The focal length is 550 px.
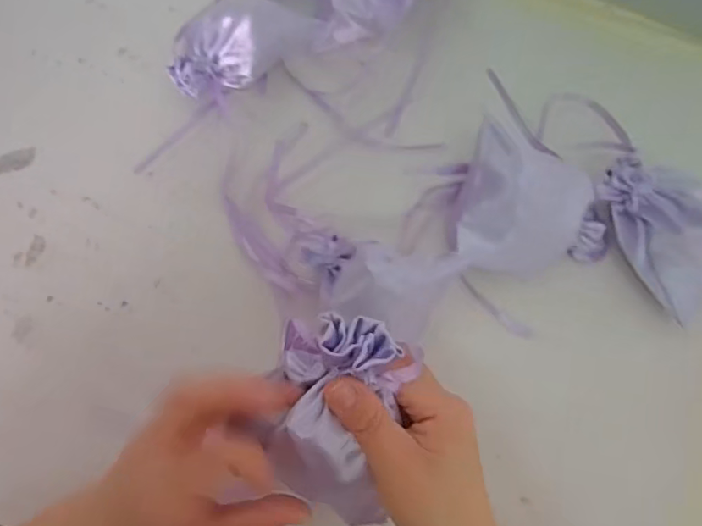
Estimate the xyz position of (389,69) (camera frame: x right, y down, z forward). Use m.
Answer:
(0.035, -0.184, 0.529)

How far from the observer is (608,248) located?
1.536ft

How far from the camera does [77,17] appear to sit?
1.702ft

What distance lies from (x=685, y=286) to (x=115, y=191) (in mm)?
456

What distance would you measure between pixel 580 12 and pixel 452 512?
0.590 m

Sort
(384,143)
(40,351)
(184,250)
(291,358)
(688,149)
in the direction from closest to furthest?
(291,358) → (40,351) → (184,250) → (384,143) → (688,149)

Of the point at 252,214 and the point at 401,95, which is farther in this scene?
the point at 401,95

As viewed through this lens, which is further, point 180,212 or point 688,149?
point 688,149

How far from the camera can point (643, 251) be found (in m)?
0.444

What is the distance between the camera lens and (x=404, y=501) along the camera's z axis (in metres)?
0.259

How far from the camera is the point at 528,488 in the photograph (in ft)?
1.262

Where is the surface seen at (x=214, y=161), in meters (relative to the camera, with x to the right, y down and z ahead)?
(-0.118, -0.087, 0.459)

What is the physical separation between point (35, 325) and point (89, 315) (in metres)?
0.040

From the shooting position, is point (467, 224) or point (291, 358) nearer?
point (291, 358)

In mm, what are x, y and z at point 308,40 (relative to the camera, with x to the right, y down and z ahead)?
(-42, -211, 520)

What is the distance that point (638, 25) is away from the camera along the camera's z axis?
0.633 meters

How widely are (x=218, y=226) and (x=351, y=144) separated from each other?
0.464ft

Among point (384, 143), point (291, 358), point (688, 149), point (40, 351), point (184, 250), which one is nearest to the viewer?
point (291, 358)

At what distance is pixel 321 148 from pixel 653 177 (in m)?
0.269

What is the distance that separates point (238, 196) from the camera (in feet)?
1.480

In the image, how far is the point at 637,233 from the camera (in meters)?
0.449

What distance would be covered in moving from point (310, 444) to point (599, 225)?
0.314 meters

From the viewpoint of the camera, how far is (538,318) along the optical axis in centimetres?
43.7
